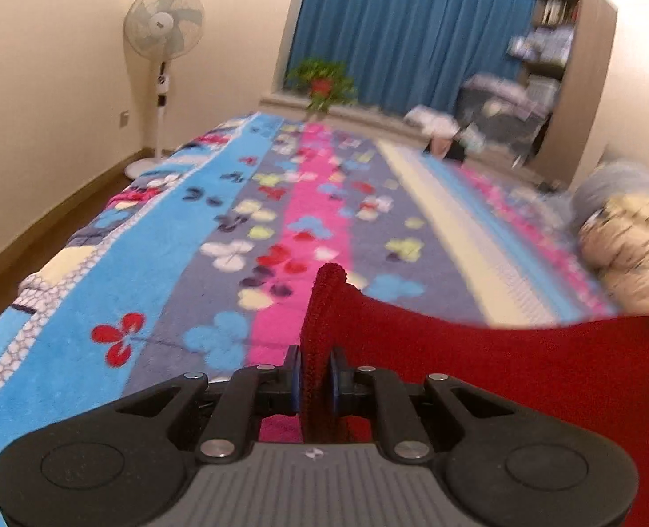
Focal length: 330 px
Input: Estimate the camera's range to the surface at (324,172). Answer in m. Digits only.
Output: 0.831
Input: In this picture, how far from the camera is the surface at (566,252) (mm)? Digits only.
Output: 903
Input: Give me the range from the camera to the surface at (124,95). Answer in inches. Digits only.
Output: 56.4
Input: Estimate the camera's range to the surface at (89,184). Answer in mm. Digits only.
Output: 1358
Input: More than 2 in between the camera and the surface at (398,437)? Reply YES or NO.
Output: YES
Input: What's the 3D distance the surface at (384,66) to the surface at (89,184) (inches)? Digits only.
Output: 85.6
